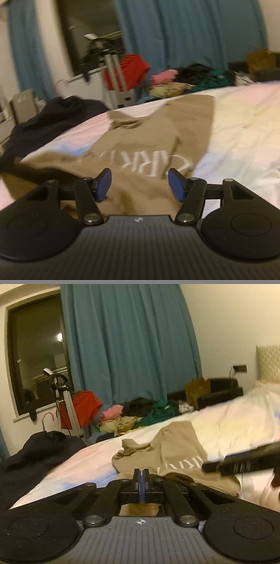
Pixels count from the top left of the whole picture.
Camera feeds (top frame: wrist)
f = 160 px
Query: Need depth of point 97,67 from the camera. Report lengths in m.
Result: 1.585
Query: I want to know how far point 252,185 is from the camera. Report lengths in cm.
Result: 18.0
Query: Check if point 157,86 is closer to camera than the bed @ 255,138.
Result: Nope.
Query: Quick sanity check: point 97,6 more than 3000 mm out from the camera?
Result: Nope.
